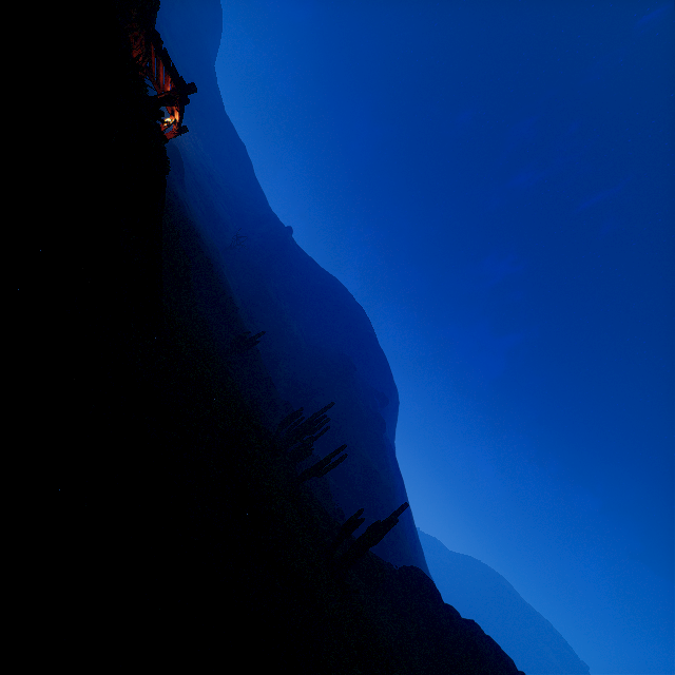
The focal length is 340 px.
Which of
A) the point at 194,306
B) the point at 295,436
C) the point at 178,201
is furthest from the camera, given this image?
the point at 178,201

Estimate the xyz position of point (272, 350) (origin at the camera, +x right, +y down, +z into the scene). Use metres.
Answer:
(-11.65, 2.37, 60.59)

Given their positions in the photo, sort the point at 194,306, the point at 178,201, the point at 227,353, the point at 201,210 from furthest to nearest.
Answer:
the point at 201,210 > the point at 178,201 > the point at 227,353 > the point at 194,306

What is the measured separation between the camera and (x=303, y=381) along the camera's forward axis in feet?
205

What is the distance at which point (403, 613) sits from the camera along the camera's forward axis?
20.5 m

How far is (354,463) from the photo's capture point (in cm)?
5606

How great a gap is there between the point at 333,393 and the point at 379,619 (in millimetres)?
49702

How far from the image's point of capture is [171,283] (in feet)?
62.8

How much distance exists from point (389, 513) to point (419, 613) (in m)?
37.7

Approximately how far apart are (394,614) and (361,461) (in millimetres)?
37137

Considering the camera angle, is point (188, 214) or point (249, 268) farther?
point (249, 268)

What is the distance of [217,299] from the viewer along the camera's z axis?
116 feet

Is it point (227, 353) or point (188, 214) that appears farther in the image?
point (188, 214)

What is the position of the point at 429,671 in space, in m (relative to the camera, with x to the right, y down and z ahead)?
(4.89, 17.68, 17.88)

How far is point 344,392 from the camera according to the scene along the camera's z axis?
226ft

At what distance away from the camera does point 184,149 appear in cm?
7431

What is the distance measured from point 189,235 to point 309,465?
2750 cm

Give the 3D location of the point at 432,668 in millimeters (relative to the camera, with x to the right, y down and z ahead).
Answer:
(5069, 17558, 17922)

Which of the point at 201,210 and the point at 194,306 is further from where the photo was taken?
the point at 201,210

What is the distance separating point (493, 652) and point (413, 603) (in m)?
5.34

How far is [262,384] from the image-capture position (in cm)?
3934

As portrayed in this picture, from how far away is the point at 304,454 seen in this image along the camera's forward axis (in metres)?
23.7

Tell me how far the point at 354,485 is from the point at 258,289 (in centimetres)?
4109
